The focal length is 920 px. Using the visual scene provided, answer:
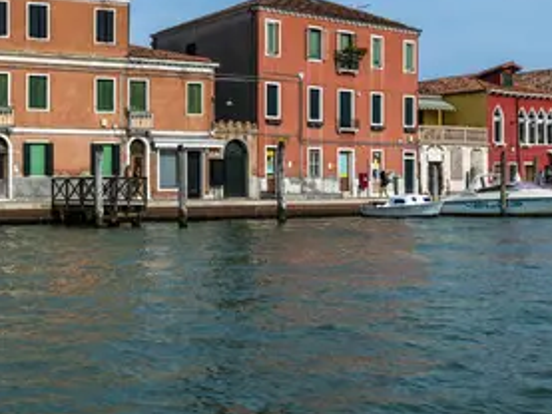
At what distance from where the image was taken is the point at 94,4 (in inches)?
1262

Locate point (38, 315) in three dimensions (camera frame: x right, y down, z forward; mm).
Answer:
(-2740, 1256, 10519)

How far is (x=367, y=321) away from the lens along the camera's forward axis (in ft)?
34.4

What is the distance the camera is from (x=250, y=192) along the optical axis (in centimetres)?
3631

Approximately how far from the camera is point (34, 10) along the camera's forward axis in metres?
31.0

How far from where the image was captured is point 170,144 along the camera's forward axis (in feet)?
111

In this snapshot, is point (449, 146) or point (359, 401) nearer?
point (359, 401)

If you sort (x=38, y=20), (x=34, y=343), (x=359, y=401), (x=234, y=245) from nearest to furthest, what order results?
(x=359, y=401), (x=34, y=343), (x=234, y=245), (x=38, y=20)

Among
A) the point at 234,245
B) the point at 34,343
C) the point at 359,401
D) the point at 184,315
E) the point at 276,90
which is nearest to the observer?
the point at 359,401

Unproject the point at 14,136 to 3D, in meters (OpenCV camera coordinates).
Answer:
(-8.86, -2.40, 30.69)

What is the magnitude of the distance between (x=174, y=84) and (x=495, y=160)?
738 inches

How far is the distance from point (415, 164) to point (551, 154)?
10321 millimetres

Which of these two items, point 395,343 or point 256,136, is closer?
point 395,343

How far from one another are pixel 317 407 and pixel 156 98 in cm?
2766

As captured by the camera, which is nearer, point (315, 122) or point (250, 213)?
point (250, 213)

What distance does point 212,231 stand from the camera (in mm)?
25225

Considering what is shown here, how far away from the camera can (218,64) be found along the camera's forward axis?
3561cm

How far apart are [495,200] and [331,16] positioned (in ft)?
34.2

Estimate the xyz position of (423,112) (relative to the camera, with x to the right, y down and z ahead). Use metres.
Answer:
(7.04, -4.56, 44.75)

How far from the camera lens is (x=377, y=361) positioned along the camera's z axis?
832 cm

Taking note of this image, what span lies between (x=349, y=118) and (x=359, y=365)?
31594 millimetres

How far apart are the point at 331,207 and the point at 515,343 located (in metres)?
24.3

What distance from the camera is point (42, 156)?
31212 millimetres
